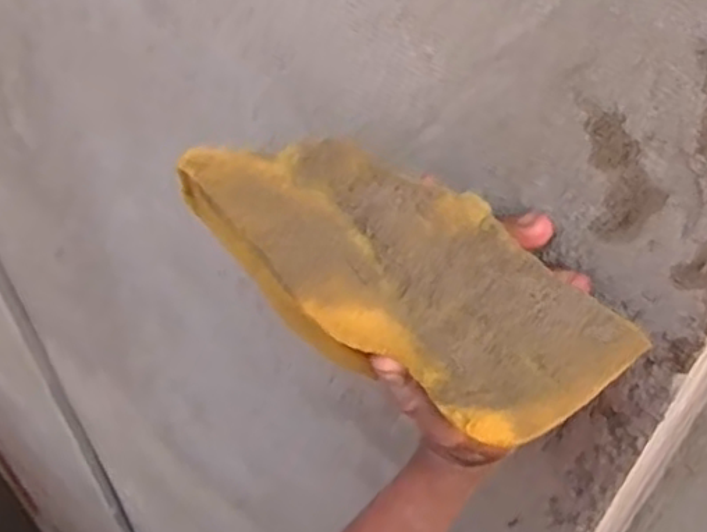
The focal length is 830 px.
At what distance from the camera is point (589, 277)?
346 mm

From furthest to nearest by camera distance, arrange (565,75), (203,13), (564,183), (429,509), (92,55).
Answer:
(92,55), (203,13), (429,509), (564,183), (565,75)

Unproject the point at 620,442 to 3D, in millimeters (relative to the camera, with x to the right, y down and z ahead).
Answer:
(132, 87, 401)

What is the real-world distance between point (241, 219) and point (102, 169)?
0.435 metres

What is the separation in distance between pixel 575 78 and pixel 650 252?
0.246ft

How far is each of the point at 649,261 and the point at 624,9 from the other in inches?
4.01

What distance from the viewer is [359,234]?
1.043ft

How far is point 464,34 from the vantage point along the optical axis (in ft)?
1.065

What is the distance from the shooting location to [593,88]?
29.4 centimetres

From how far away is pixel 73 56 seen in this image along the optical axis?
0.620 meters

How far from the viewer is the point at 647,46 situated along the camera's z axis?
0.270 m

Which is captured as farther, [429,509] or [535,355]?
[429,509]

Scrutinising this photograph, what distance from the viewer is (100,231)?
0.834 m

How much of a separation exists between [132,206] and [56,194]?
121 millimetres

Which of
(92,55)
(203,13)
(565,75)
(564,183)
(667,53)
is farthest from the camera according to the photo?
(92,55)

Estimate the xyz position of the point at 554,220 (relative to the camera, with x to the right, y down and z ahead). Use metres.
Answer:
(0.085, -0.019, 0.345)

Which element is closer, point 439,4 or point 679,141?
point 679,141

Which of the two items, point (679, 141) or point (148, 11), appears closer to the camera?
point (679, 141)

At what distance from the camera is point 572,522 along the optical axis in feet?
1.571

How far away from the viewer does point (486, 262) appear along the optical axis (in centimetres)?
32.0

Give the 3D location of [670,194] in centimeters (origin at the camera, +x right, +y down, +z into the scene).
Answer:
(11.5, -2.6, 29.5)

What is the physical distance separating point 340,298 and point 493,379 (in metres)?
0.065
